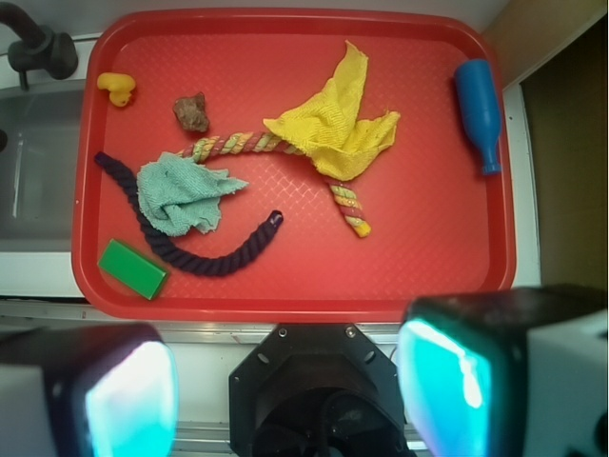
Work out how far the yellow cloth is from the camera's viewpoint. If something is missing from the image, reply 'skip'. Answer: I'd say 27.9 centimeters.
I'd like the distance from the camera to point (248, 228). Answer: The camera is 29.1 centimeters from point (248, 228).
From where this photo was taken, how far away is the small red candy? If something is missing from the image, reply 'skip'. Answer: skip
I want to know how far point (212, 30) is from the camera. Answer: That's 30.2 centimeters.
